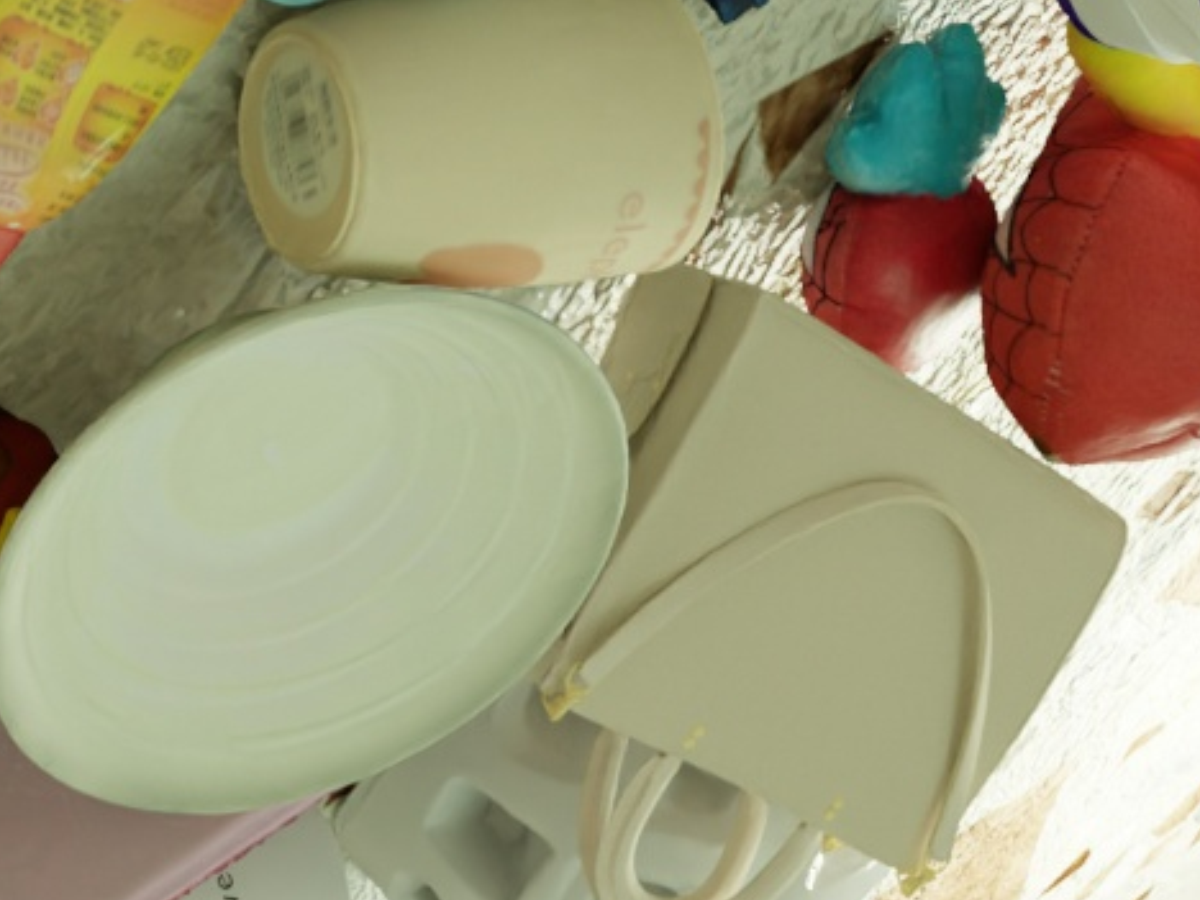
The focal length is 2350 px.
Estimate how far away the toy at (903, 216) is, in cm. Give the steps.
Opposite edges: (958, 22), (896, 369)
Actual size ~ 12.3 cm
Apparent size = sqrt((958 - 896)**2 + (369 - 22)**2) = 352 px
Depth = focal length * actual size / apparent size = 2350 * 12.3 / 352 = 82.1 cm
